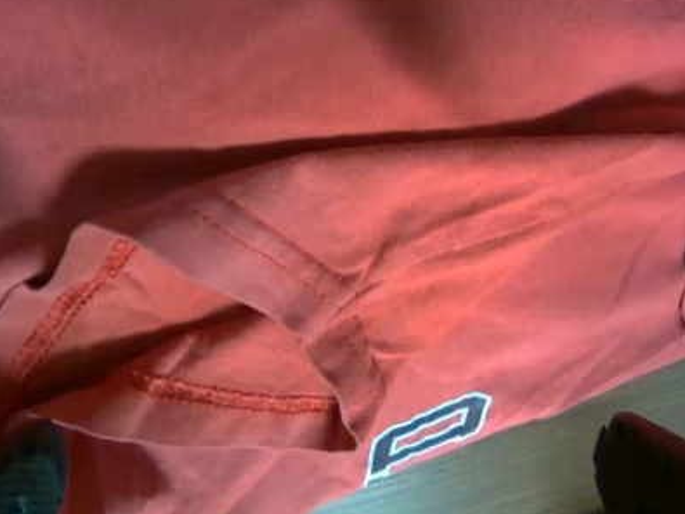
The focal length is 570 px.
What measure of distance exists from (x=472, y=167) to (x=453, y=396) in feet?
0.290

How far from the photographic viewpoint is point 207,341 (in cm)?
14.2

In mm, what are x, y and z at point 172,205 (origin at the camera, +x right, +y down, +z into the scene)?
(-36, -11, 117)

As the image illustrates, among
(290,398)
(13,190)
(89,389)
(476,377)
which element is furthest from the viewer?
(476,377)

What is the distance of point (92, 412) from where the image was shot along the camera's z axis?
0.433 ft

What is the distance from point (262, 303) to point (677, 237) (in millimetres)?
145

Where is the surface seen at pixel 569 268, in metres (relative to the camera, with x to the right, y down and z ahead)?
(0.072, 0.004, 0.180)

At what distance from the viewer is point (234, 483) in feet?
0.552

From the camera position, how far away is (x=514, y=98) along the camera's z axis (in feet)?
0.448

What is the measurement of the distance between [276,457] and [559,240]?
0.109m

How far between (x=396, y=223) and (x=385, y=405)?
6.7 centimetres

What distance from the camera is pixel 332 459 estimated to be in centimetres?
18.6

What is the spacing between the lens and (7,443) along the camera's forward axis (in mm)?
79

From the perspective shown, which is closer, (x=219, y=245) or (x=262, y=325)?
(x=219, y=245)

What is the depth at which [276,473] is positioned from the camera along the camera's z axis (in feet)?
0.588

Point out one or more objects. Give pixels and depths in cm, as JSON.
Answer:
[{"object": "shirt", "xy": [293, 139], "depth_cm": 12.6}]

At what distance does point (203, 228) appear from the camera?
0.393 ft

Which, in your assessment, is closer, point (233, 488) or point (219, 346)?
point (219, 346)
